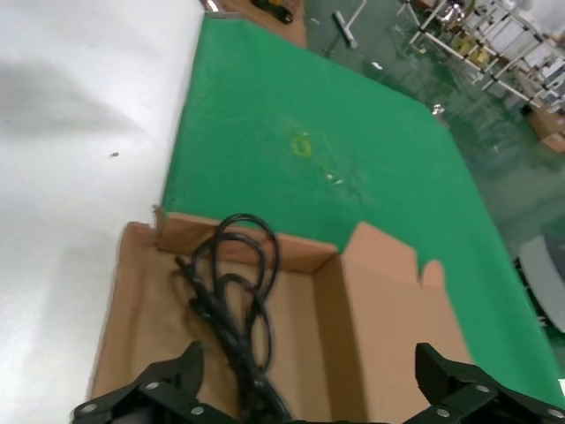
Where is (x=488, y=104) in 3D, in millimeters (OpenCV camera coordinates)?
(2317, -1242, 3886)

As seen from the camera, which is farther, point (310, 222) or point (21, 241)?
point (310, 222)

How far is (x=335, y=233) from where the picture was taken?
1.474ft

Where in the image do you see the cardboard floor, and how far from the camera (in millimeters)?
(300, 353), 334 millimeters

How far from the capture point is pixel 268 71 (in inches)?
23.06

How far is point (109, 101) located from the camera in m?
0.401

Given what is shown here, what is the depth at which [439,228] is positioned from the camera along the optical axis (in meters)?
0.573

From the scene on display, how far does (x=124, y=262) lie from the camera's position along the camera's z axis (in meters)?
0.264

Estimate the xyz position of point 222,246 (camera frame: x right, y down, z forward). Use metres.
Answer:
(-0.059, 0.031, 0.331)

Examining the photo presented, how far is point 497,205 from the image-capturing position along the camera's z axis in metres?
2.685

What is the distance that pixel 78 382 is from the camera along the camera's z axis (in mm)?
247

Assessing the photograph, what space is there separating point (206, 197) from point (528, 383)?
0.490 m

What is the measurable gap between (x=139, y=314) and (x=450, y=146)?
0.728 metres

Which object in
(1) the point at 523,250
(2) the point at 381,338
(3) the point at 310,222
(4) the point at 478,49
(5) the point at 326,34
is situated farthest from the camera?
(4) the point at 478,49

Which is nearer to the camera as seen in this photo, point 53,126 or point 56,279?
point 56,279

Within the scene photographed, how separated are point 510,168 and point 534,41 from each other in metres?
1.826

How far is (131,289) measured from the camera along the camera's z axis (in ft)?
0.896

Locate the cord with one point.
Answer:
[231,300]

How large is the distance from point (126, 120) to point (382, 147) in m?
0.428
